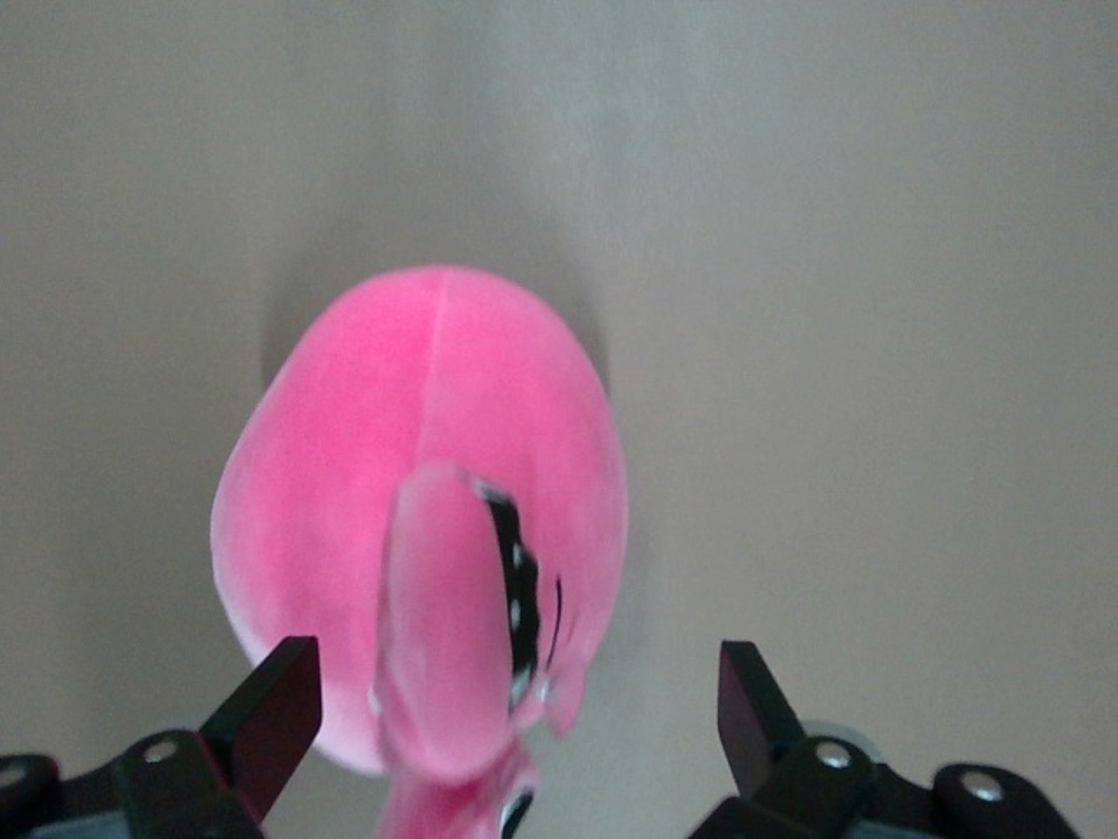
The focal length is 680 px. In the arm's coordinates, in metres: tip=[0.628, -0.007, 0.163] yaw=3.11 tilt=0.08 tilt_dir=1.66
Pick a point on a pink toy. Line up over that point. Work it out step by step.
Pink toy: at (421, 511)
Where the gripper would land: (524, 653)
Error right in the image ≈ -0.023 m
Error up in the image ≈ 0.041 m
Image right, in the arm's axes = (cos(yaw), sin(yaw)) = (cos(3.11), sin(3.11)) = (-1.000, 0.032)
Image up, in the arm's axes = (-sin(yaw), cos(yaw)) = (-0.032, -1.000)
Move = error right · image right + error up · image up = -0.023 · (-1.000, 0.032) + 0.041 · (-0.032, -1.000) = (0.022, -0.042) m
New position = tip + move = (0.628, -0.007) + (0.022, -0.042) = (0.650, -0.049) m
Distance to move = √(0.022² + (-0.042)²) = 0.047 m
Lined up already (within 0.02 m)? 0.047 ≥ 0.02, so no
